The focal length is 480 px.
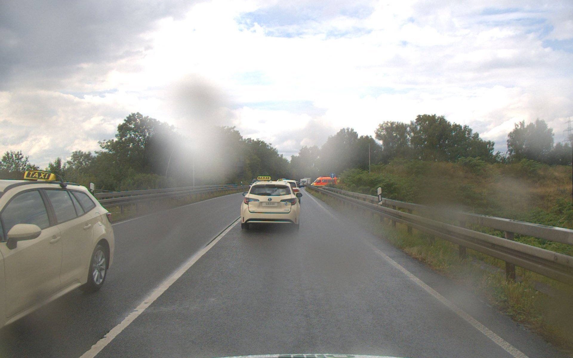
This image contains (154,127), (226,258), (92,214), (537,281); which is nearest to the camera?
(92,214)

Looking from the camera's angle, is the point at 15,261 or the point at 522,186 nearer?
the point at 15,261

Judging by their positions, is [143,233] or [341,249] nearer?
[341,249]

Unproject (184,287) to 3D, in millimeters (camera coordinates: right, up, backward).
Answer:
(-1556, -1538, -7008)

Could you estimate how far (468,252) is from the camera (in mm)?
9262

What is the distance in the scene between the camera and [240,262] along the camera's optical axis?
8821 mm

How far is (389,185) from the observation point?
1599 inches

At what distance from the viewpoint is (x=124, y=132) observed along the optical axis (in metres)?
77.0

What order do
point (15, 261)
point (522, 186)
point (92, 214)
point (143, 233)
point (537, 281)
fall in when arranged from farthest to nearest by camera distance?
point (522, 186) → point (143, 233) → point (537, 281) → point (92, 214) → point (15, 261)

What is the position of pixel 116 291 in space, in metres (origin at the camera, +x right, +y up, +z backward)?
(-2.32, -1.46, -6.41)

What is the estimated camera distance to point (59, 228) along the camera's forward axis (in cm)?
536

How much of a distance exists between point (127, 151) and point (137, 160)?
218 cm

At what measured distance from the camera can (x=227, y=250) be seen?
1027 cm

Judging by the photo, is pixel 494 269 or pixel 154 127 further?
pixel 154 127

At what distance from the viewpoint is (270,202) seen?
13.5 m

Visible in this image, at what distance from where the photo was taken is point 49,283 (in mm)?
5026

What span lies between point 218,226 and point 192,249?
15.6 ft

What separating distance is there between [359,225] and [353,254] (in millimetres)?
6536

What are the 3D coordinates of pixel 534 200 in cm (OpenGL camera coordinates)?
(3127, -300, -6190)

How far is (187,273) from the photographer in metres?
7.78

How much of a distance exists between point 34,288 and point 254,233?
355 inches

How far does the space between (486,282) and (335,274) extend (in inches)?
88.9

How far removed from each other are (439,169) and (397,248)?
62953 mm
